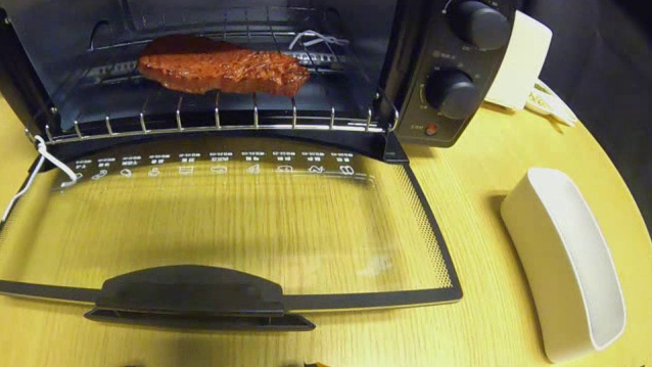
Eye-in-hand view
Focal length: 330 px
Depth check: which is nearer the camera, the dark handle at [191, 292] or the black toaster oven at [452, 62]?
the dark handle
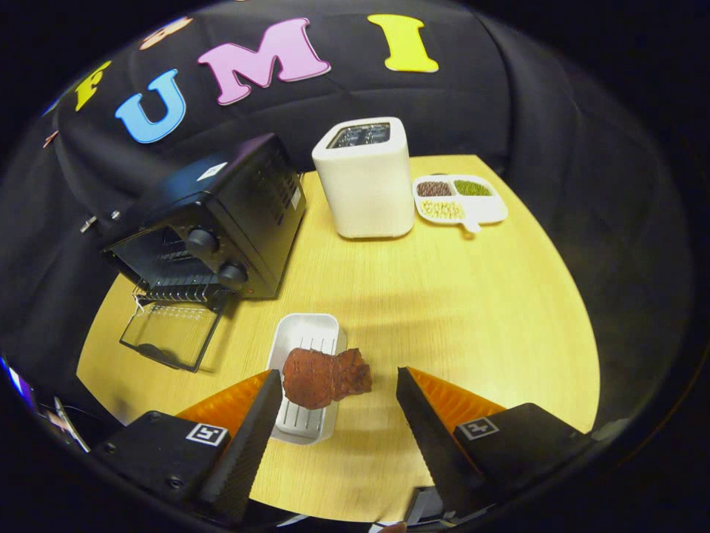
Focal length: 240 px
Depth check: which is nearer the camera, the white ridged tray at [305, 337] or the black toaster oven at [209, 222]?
the black toaster oven
